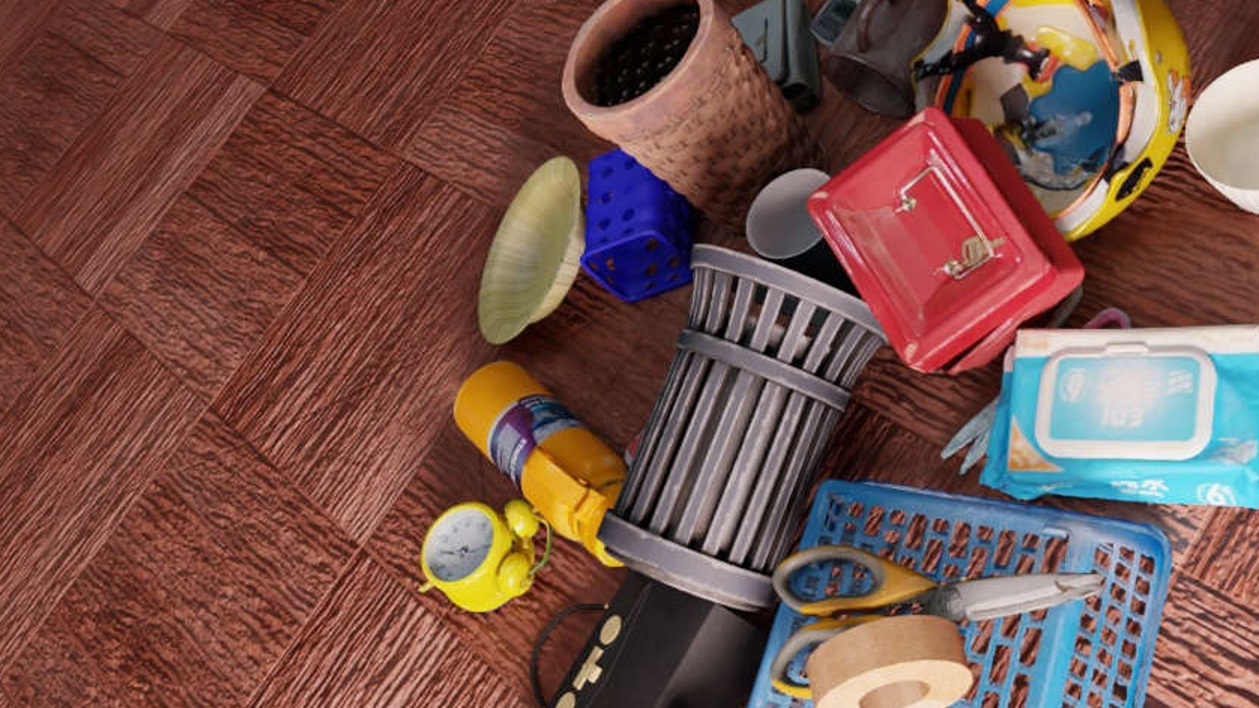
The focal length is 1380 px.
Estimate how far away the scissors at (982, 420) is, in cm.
102.6
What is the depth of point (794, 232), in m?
1.095
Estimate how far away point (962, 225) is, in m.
0.929
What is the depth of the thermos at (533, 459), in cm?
113.7
